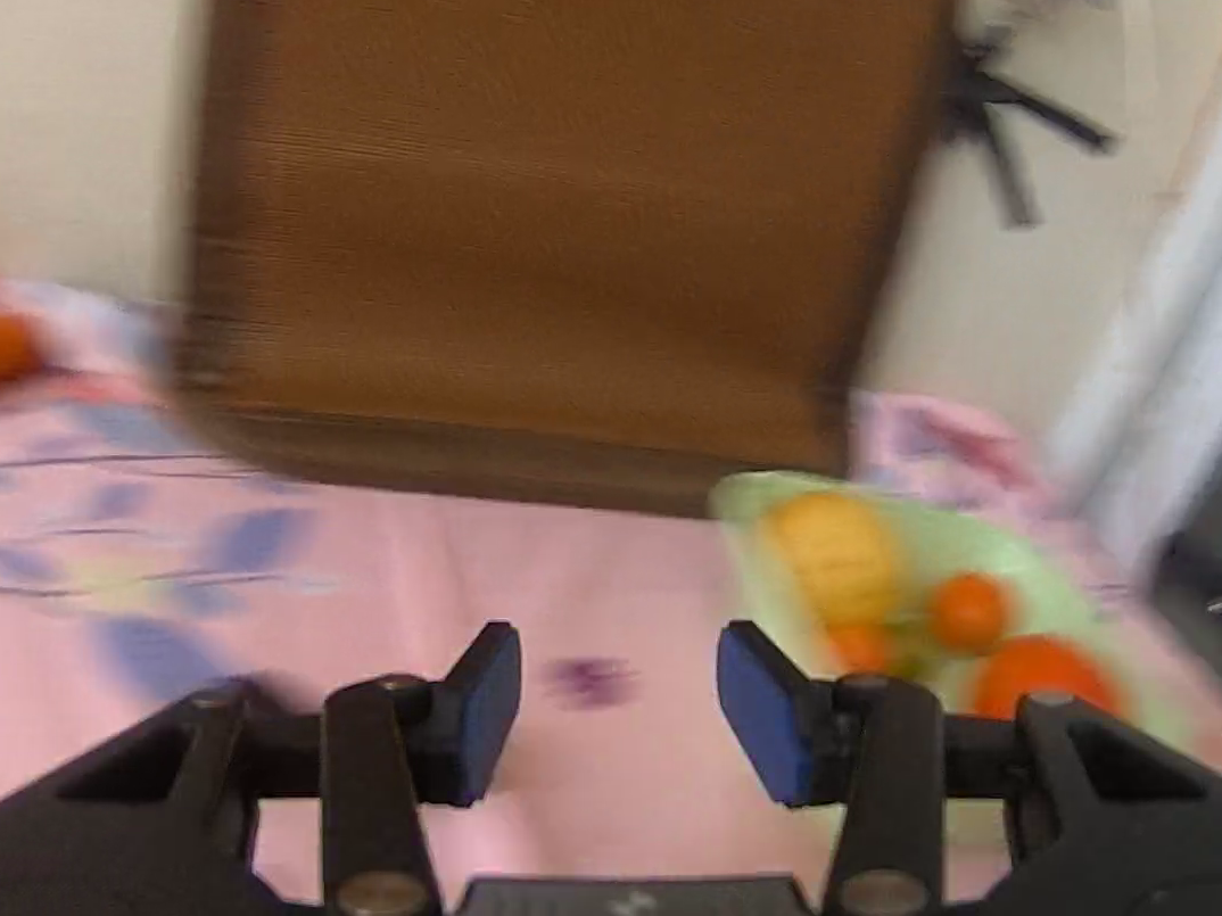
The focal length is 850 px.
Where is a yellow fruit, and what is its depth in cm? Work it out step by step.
Location: (828, 537)
Opposite edges: (803, 495), (882, 623)
Apparent span = √((882 - 803)² + (623 - 495)²) = 150 px
True span ≈ 5.7 cm
Depth = focal length × true span / apparent span = 850 × 5.7 / 150 = 32.3 cm
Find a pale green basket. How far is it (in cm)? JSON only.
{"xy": [942, 543], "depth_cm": 37.4}
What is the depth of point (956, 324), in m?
0.541
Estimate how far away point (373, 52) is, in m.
0.332
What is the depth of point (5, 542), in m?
0.226
